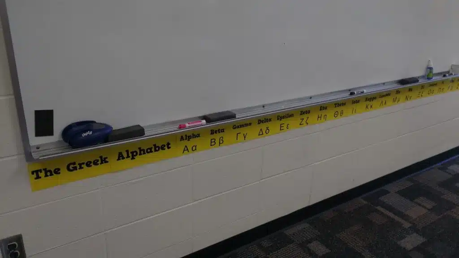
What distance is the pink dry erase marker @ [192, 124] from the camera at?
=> 5.8 feet
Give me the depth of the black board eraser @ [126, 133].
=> 5.3 feet
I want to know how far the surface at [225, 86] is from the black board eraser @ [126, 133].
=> 1.5 feet
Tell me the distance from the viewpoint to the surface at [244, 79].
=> 6.2 feet
